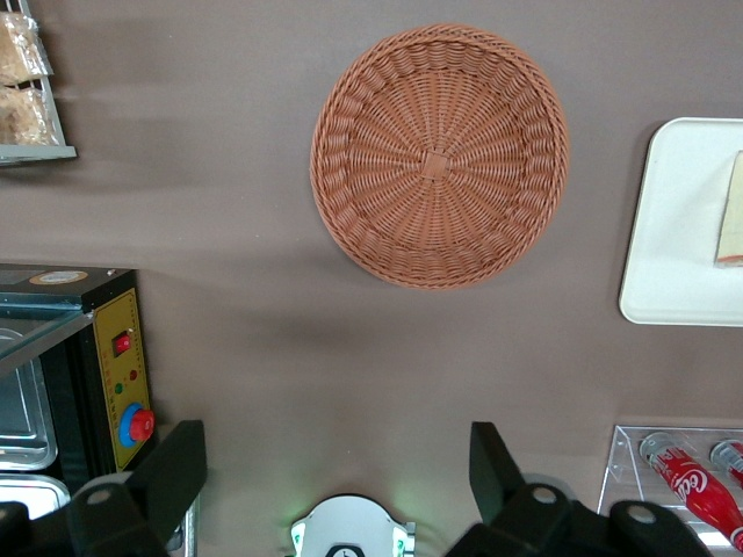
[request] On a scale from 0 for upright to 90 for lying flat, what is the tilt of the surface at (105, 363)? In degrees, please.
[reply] 2°
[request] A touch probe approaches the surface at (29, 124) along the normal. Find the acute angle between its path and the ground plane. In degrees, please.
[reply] 75°
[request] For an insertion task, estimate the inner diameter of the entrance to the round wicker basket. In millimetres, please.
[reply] 277 mm
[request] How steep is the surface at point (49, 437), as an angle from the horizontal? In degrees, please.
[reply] 9°
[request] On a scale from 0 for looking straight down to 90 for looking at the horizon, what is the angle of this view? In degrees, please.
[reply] 16°
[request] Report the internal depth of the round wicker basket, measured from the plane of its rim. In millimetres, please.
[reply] 45 mm
